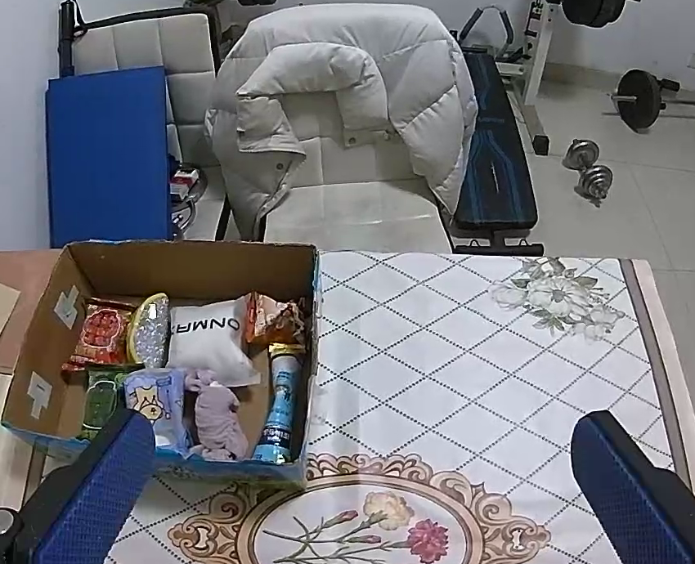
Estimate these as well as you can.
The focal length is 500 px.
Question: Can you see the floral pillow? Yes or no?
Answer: no

Question: What's the camera depth reading for the surface at (499,14)?
Answer: 2031 mm

